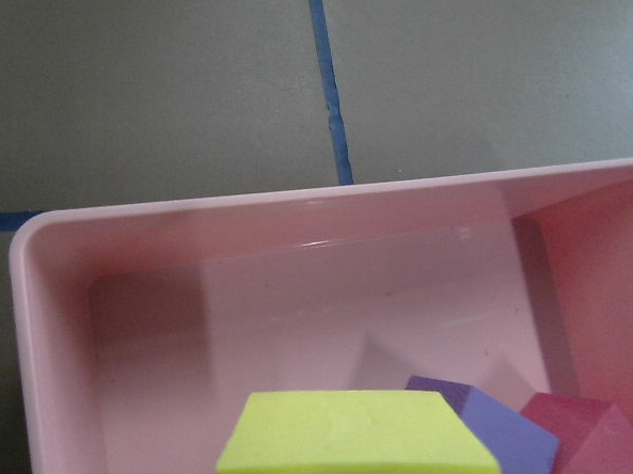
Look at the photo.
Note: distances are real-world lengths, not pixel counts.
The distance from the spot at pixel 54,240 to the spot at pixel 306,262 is 0.150 metres.
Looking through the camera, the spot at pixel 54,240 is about 0.182 metres away.
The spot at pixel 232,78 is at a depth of 0.310 metres.
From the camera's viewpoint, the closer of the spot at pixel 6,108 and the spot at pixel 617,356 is the spot at pixel 6,108.
